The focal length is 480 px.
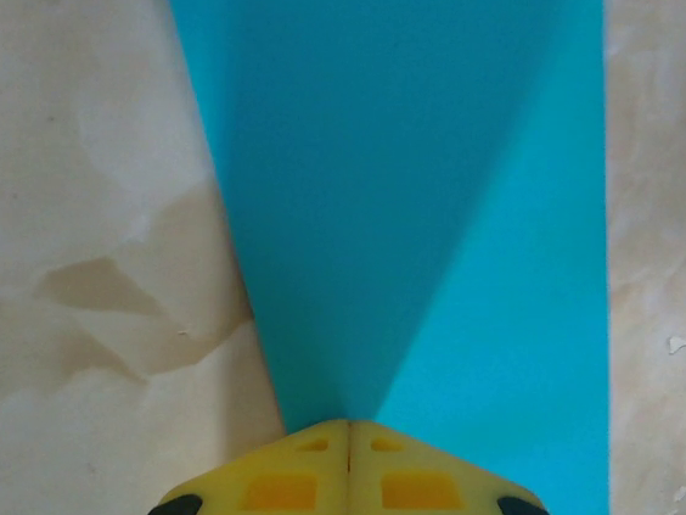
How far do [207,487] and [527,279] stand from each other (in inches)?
3.30

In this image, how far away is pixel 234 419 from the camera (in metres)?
0.081

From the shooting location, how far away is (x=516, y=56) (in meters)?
0.100

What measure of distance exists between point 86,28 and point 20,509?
67 mm

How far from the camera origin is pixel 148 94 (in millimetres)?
66

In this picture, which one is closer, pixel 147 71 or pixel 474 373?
pixel 147 71

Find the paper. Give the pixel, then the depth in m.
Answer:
(450, 194), 0.097 m

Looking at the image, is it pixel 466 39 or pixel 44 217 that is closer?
pixel 44 217

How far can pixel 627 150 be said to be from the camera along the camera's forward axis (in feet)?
0.412

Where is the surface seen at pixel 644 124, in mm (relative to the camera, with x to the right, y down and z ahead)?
(81, -35, 128)

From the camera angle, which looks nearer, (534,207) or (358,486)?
(358,486)

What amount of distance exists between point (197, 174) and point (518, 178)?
0.231 feet

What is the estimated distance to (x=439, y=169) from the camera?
0.311 ft

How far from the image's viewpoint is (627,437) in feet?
0.507

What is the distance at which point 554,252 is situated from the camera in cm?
11.7

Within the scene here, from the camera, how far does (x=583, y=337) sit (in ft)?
0.428

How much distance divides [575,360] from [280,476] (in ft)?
0.312

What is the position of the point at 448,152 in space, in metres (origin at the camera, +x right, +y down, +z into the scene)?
(0.021, -0.021, 0.095)
